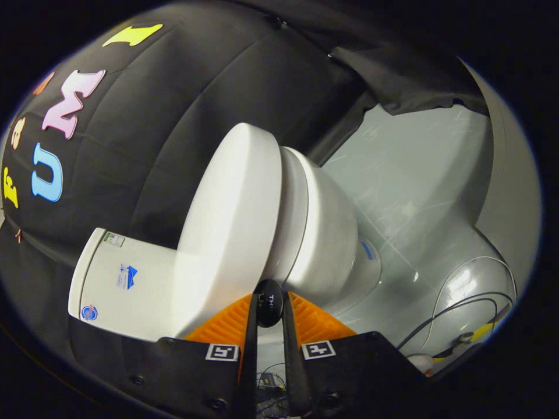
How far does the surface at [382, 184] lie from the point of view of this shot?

approximately 64.8cm

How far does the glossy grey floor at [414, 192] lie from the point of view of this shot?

approximately 52.5cm

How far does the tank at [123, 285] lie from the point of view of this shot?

approximately 33.5cm

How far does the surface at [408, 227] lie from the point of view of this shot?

approximately 50.4cm

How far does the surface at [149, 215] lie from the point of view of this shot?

approximately 73.9cm

